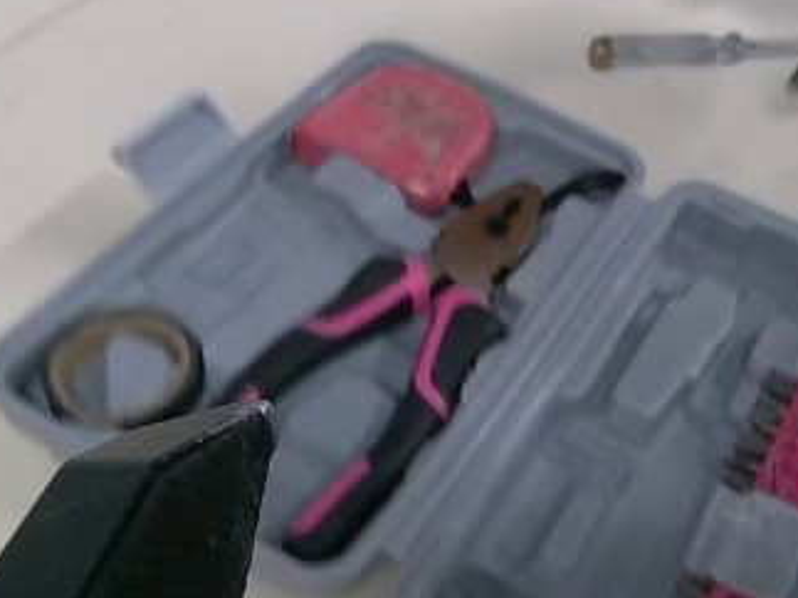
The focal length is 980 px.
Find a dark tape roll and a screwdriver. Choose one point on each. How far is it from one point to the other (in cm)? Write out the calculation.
Dark tape roll: at (105, 327), depth ≈ 28.0 cm
Screwdriver: at (609, 53), depth ≈ 41.1 cm
Difference across the image ≈ 19.7 cm
Depth difference = 41.1 − 28.0 = 13.1 cm
Total distance = √(difference across the image² + depth difference²) = √(19.7² + 13.1²) = 23.7 cm
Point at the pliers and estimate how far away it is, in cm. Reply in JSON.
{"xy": [450, 282], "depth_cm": 30.6}
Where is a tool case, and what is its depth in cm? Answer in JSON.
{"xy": [571, 500], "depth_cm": 27.1}
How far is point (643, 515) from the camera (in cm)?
27.2
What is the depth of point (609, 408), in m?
0.29
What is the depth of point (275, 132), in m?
0.34
